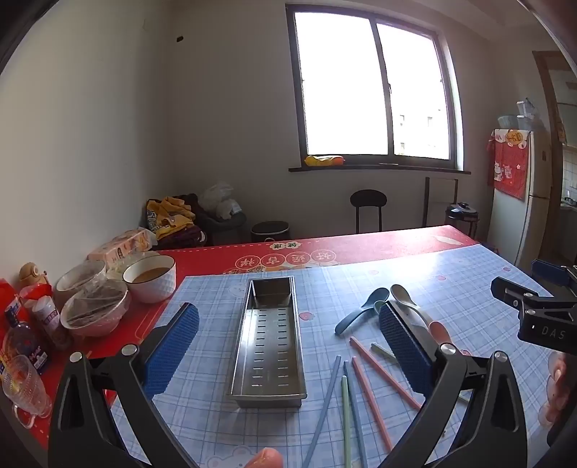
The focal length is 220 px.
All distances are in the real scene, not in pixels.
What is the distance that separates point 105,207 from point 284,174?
1.042 m

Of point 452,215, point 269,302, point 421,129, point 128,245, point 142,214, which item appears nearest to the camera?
point 269,302

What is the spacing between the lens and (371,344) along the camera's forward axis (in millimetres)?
310

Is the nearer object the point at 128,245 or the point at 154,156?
the point at 128,245

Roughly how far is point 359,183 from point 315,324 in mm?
1232

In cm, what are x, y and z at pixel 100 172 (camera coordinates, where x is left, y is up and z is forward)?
(74.0, 26.7, 62.2)

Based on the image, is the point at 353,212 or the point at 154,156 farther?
the point at 353,212

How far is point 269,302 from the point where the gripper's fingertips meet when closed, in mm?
331

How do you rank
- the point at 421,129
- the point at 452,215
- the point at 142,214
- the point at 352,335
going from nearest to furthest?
1. the point at 352,335
2. the point at 142,214
3. the point at 452,215
4. the point at 421,129

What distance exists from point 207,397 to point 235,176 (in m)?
1.299

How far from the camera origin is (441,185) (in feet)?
4.631

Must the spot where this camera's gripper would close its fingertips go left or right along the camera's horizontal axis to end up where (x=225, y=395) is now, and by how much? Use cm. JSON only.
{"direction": "left", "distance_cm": 8.5}

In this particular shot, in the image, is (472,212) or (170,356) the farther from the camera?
(472,212)

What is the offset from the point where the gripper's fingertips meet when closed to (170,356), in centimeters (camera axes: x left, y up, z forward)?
(4.9, -1.5, -5.5)

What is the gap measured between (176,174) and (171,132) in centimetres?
30.1

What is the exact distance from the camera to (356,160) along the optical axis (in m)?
1.457

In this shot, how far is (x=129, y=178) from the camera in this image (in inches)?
32.39

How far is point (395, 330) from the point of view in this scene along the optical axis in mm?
86

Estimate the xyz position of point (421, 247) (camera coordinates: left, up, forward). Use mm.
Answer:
(-426, -26, 610)

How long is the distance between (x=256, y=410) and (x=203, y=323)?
0.218 m

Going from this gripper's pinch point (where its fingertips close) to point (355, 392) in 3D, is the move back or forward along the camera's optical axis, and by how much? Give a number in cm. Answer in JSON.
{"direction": "forward", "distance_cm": 10.5}

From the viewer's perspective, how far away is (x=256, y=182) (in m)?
1.377

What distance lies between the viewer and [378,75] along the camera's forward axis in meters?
1.244

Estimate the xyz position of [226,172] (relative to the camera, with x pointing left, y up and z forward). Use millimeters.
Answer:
(386, 430, 1347)

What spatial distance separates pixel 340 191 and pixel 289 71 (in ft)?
2.916

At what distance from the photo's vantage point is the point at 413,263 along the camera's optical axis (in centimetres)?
53.1

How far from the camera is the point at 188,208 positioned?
1069mm
